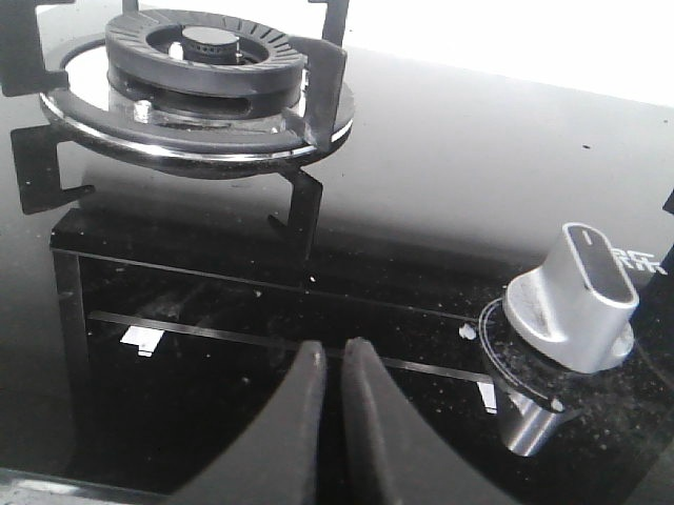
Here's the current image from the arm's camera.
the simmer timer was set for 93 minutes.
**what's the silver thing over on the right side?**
it's a control knob for the stove.

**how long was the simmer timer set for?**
it was set for 93 minutes.

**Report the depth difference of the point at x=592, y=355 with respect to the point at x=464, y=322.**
-3 centimeters, approximately.

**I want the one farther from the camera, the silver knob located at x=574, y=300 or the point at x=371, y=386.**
The silver knob located at x=574, y=300.

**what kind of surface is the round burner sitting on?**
a shiny black surface

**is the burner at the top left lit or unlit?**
unlit

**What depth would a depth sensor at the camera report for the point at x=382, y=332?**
About 18 centimeters.

